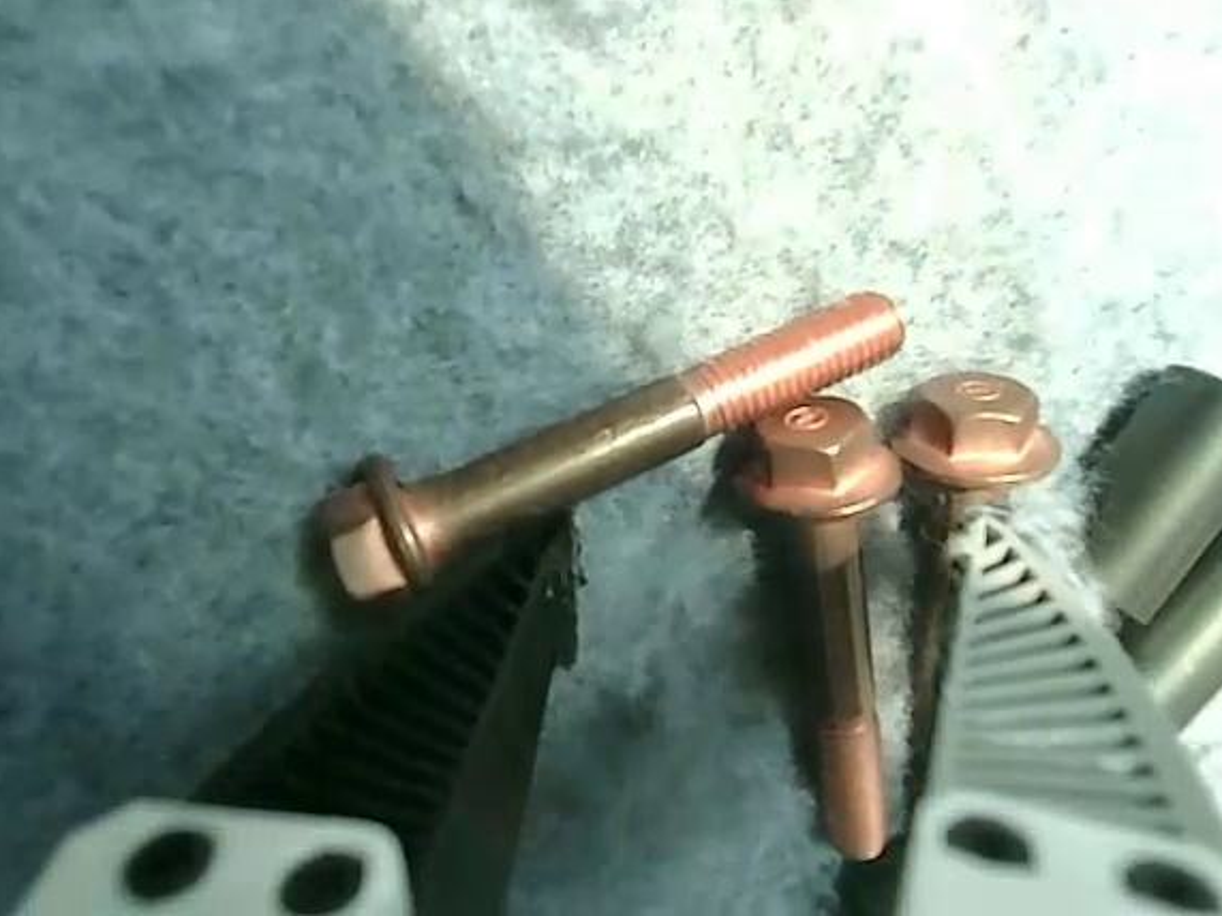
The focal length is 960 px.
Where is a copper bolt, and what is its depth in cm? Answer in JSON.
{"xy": [394, 531], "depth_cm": 10.5}
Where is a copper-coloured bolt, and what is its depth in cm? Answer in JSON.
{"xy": [974, 439], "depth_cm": 12.0}
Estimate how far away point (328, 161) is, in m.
0.105
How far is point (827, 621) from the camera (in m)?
0.129
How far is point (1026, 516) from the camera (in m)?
0.141
